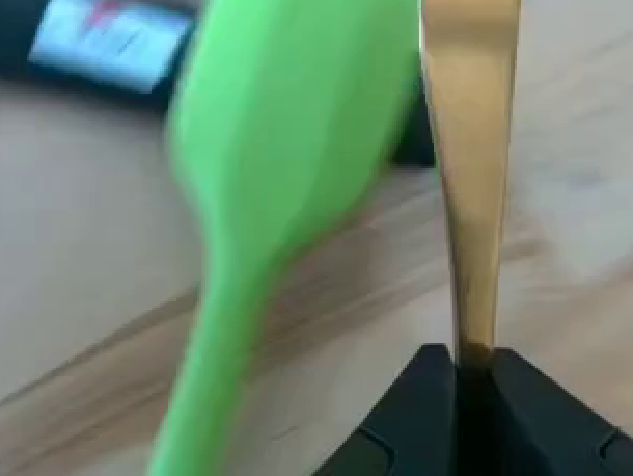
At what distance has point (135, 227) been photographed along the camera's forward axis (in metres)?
0.13

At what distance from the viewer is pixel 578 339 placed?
5.50 inches

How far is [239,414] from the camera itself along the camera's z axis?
0.439 ft

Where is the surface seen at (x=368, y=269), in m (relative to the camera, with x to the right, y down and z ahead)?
(0.011, 0.006, 0.136)

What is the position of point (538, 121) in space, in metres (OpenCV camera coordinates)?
(0.048, -0.025, 0.140)

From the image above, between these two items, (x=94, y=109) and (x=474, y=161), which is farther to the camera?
(x=94, y=109)

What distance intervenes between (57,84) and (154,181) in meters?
0.02

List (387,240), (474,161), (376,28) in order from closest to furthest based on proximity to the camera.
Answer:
(474,161)
(376,28)
(387,240)

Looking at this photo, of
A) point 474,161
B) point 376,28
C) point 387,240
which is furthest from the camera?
point 387,240

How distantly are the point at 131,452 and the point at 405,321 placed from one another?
58 millimetres

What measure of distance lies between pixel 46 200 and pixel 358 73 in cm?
6.2

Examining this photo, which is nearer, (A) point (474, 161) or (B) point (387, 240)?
(A) point (474, 161)

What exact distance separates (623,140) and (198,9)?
0.303ft

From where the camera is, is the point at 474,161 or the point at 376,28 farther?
the point at 376,28

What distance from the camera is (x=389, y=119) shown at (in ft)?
0.39

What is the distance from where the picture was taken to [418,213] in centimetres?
13.7

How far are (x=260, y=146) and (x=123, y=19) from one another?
34 mm

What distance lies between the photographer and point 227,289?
0.12m

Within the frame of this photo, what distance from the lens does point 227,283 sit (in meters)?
0.12

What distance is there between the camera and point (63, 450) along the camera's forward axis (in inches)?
5.17

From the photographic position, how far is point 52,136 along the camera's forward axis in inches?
5.20

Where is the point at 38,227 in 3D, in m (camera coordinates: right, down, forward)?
(-0.051, -0.002, 0.132)
